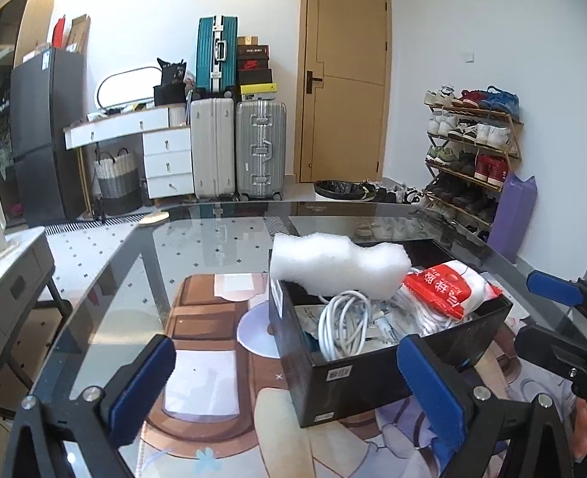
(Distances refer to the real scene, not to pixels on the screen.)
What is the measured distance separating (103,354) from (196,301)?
0.114 m

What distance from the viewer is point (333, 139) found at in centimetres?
237.5

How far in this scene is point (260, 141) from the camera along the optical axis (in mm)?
1726

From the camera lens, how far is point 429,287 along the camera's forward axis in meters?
0.183

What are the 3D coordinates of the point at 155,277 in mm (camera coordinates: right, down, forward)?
(-172, 46, 297)

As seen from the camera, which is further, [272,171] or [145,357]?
[272,171]

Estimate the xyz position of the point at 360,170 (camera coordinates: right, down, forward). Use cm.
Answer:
(67.6, -70.5, 259.1)

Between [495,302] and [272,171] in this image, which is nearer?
[495,302]

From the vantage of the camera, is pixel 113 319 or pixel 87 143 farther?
pixel 87 143

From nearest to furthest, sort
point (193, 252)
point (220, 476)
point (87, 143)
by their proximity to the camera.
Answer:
point (220, 476), point (193, 252), point (87, 143)

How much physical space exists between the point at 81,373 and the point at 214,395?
0.424 ft

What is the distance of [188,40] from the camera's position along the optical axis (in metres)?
1.570

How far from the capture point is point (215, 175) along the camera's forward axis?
177.3cm

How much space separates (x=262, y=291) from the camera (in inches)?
11.14

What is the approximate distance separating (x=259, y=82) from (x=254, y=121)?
336mm

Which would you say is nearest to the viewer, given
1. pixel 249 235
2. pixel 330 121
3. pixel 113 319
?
pixel 113 319

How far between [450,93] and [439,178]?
0.640 meters

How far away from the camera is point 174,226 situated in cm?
44.3

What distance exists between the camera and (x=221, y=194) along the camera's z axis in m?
1.851

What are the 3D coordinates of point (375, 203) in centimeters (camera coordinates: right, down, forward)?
(20.0, -8.9, 62.7)

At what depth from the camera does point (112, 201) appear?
1615 millimetres

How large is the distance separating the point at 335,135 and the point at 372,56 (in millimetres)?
939

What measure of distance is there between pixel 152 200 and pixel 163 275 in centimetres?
175.0
